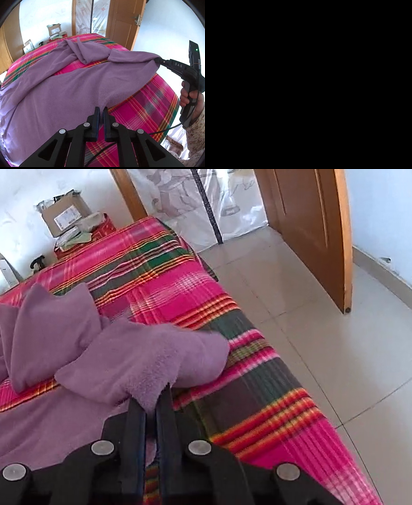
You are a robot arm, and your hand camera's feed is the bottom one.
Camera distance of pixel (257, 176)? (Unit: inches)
65.0 in.

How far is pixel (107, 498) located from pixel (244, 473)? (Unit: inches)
1.6 in.

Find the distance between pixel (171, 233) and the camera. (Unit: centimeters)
50.6 cm.

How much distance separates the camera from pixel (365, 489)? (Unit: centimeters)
13.7 cm.

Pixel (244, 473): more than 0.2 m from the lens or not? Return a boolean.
False

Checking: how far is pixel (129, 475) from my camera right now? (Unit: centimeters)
7.2 cm.

